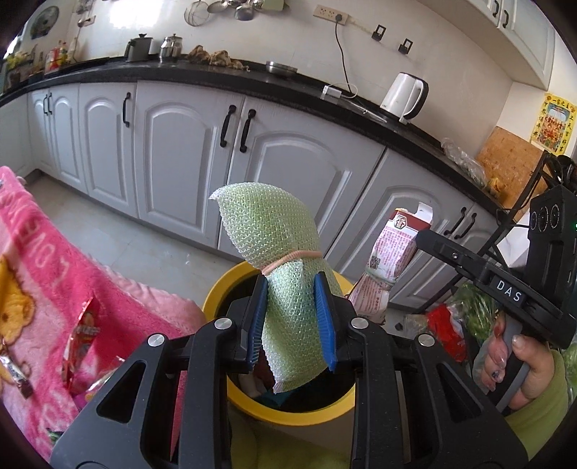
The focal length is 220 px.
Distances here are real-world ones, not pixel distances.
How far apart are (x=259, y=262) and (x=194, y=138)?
609 millimetres

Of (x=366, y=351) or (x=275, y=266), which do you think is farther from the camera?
(x=275, y=266)

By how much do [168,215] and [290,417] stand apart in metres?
0.819

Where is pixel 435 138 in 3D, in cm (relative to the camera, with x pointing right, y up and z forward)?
(79.3, 49.3, 93.4)

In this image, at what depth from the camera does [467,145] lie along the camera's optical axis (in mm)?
903

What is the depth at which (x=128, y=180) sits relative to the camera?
28.17 inches

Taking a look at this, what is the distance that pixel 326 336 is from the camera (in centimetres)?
7.6

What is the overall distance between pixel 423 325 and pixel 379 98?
1.072m

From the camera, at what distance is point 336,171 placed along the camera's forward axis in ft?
1.947

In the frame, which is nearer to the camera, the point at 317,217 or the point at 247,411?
the point at 247,411

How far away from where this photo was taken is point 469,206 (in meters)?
0.568

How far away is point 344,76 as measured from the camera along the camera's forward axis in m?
0.850

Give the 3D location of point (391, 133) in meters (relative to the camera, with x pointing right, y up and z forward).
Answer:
(0.258, 0.240, 0.477)

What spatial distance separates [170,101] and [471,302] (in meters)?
1.196

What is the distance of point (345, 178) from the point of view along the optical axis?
1.977ft

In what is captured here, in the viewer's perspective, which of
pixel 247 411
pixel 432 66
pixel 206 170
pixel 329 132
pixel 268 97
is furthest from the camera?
pixel 432 66

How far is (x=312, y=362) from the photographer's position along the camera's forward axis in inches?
3.91

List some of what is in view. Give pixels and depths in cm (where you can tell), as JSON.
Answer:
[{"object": "pale green netted foam wrap", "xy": [277, 252], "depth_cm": 12.0}, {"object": "yellow-rimmed bin", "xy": [216, 295], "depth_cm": 28.9}, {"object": "pink blanket", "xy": [47, 260]}]
